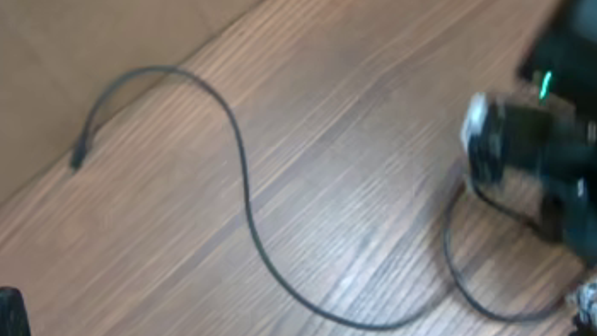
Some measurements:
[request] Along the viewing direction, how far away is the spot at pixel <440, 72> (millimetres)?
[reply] 543
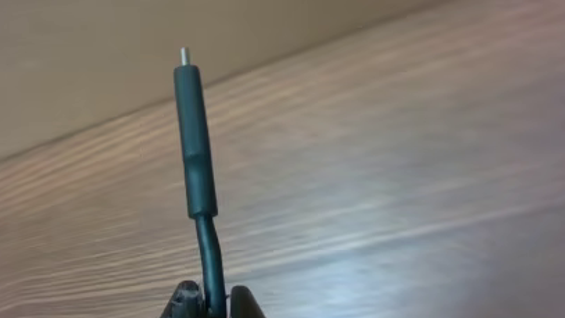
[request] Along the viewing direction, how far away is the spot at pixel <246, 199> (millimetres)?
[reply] 362
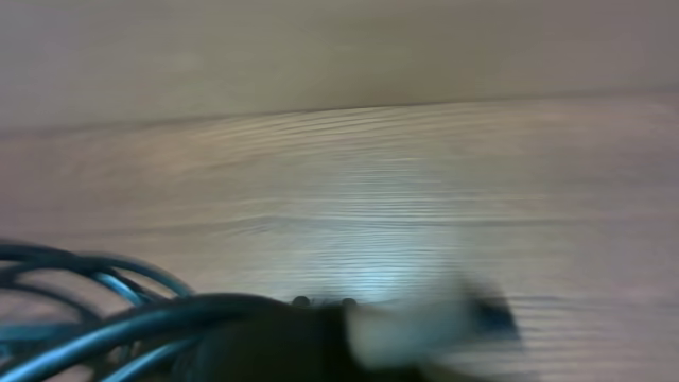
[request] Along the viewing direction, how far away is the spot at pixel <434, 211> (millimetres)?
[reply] 415
